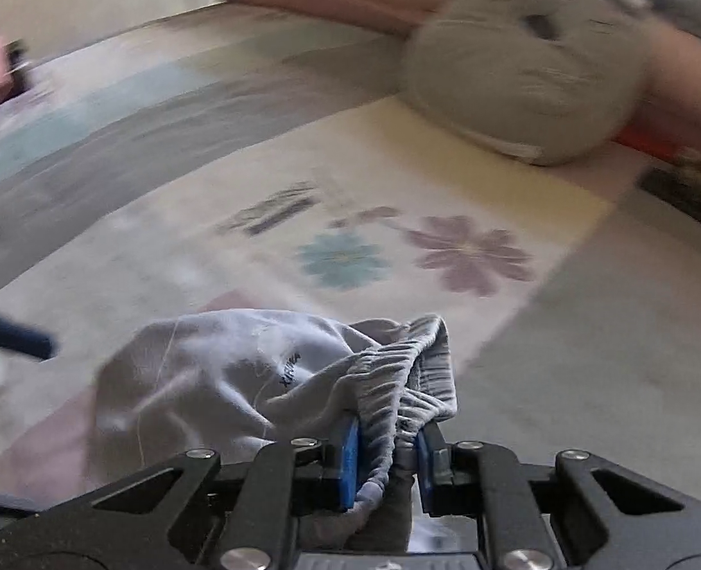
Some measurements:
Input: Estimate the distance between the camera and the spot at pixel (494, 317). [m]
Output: 0.349 meters
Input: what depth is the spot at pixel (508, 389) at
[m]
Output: 0.300 meters
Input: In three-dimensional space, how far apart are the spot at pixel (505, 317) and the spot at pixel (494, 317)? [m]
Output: 0.009 meters
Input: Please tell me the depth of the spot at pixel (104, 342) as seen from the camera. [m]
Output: 0.321 meters
